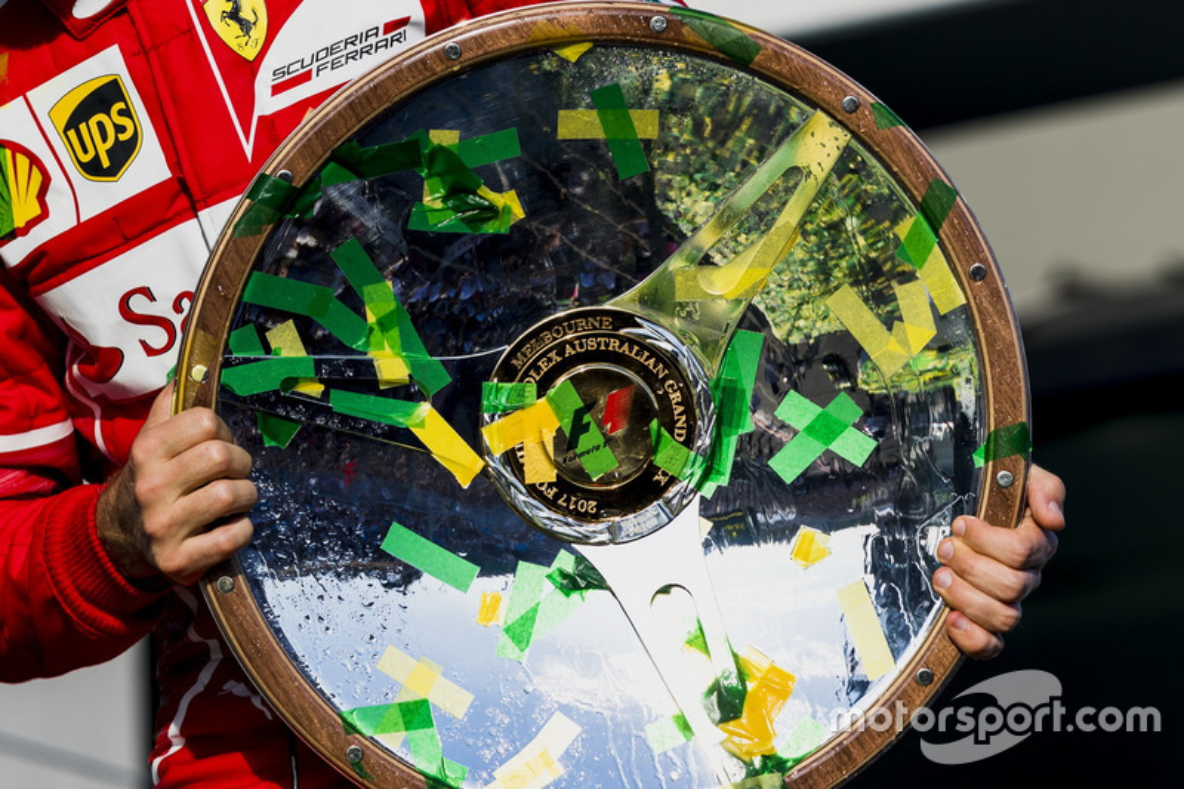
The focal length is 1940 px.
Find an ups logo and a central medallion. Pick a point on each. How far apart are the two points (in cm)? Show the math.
Ups logo: at (99, 128), depth ≈ 103.9 cm
Central medallion: at (603, 424), depth ≈ 98.2 cm
Gap in the image plane ≈ 31.2 cm
Depth gap = 103.9 - 98.2 = 5.7 cm
Straight-line distance = √(gap in the image plane² + depth gap²) = √(31.2² + 5.7²) = 31.7 cm
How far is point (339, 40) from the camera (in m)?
1.038
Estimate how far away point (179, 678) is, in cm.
110.2
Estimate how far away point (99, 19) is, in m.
1.035
